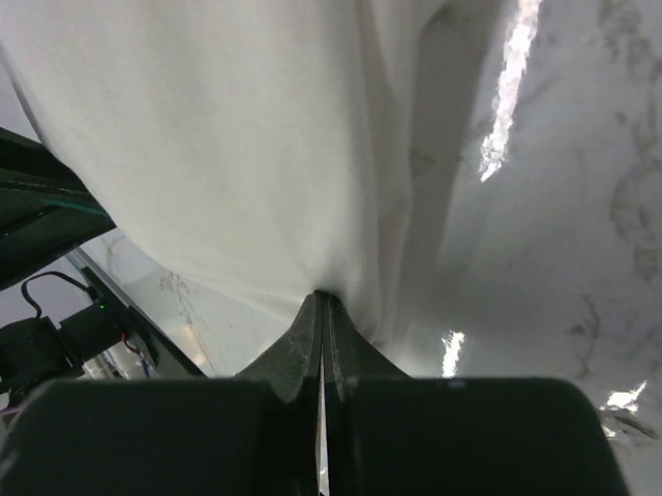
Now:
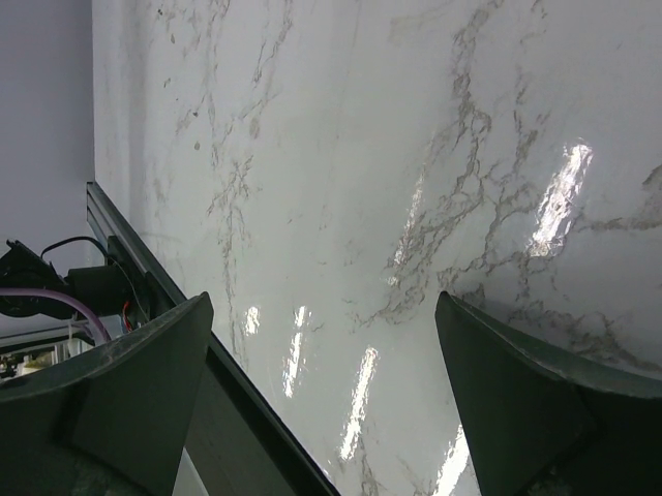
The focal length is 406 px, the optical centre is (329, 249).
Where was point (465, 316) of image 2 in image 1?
on the gripper
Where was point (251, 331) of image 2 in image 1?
hidden
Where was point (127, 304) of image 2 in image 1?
[124, 336]
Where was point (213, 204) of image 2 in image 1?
[162, 283]
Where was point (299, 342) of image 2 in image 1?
hidden
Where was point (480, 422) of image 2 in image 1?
on the gripper
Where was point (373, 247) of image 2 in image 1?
hidden
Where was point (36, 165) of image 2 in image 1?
out of view
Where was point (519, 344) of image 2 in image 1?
on the gripper
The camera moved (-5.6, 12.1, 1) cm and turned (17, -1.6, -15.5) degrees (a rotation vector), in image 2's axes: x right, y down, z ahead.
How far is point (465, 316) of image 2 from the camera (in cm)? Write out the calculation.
Match in image 1: it moves with the camera, so can't triangulate
Depth by eye: about 12.1 cm
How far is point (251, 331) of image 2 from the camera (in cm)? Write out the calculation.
Match in image 1: hidden, so can't triangulate
Depth by eye: about 27.6 cm
